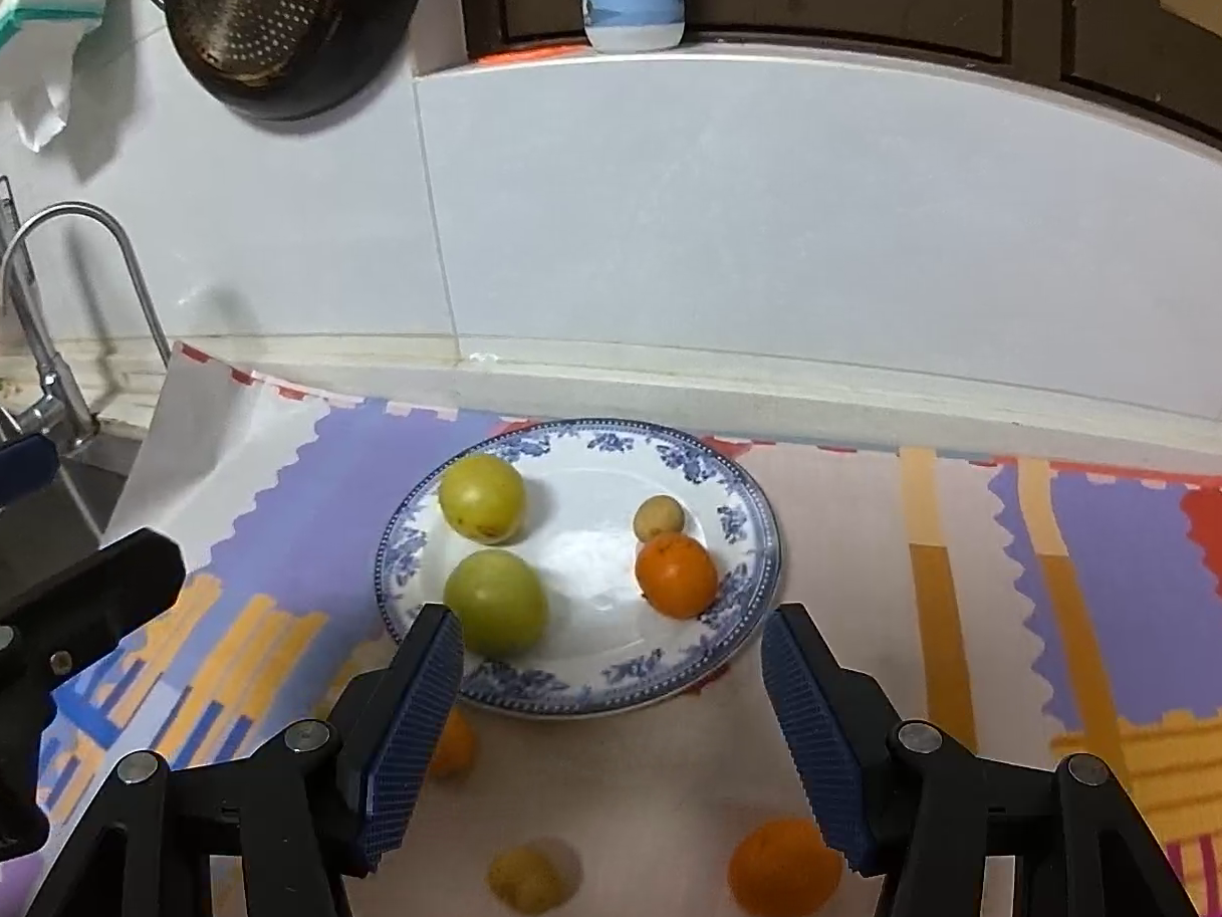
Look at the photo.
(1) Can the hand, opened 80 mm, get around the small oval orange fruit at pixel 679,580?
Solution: yep
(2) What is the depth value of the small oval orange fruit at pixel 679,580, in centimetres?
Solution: 27.7 cm from the camera.
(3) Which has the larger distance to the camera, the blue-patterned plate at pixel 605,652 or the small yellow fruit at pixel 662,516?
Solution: The small yellow fruit, I'd say.
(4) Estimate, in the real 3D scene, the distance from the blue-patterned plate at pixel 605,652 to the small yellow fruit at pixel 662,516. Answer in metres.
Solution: Looks like 0.081 m.
